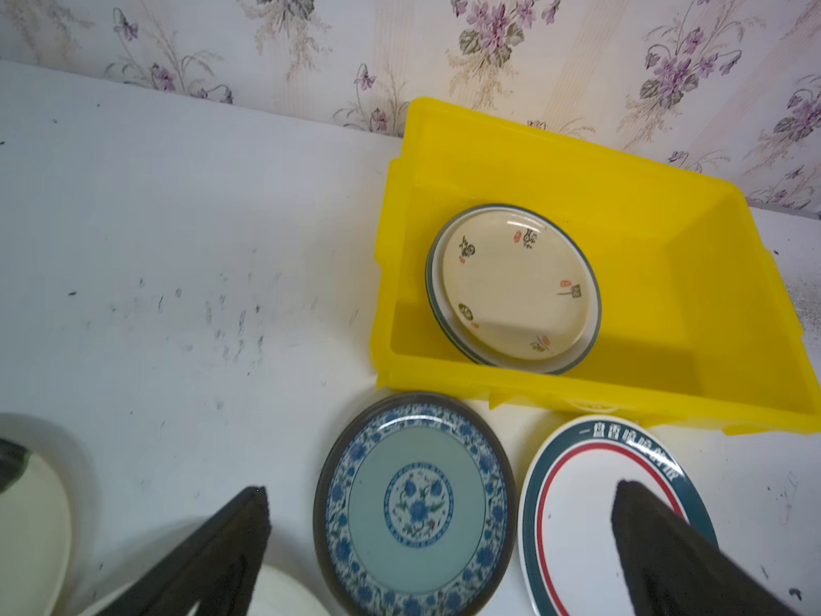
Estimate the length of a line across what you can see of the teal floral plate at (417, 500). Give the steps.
True size ≈ 15.1 cm
Edge pixels: (314, 507), (517, 507)
Size in the image = 517 - 314 = 203 px
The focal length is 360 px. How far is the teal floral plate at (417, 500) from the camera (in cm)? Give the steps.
Distance = focal length · true size / size in the image = 360 · 15.1 / 203 = 26.8 cm
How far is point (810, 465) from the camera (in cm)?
37.4
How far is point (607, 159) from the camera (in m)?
0.361
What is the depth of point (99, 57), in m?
0.376
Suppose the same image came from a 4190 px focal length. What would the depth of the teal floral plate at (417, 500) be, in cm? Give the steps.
Distance = focal length · true size / size in the image = 4190 · 15.1 / 203 = 311.7 cm
